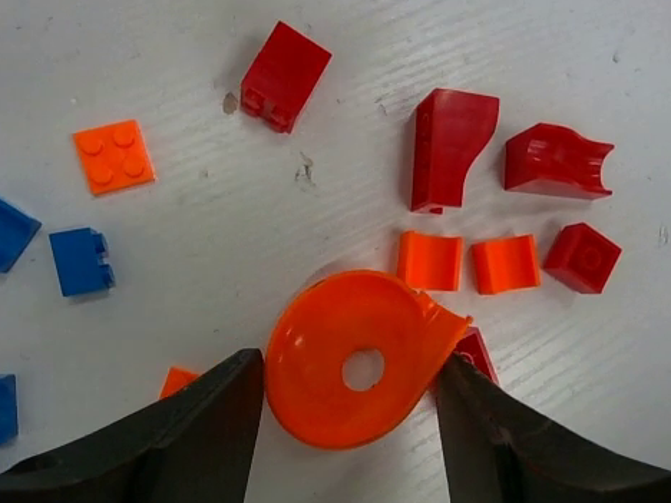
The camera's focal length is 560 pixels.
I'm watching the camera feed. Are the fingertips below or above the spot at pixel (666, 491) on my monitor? above
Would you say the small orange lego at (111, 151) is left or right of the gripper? left
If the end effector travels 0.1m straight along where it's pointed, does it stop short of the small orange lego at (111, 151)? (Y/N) N
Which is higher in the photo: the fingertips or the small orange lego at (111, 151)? the small orange lego at (111, 151)
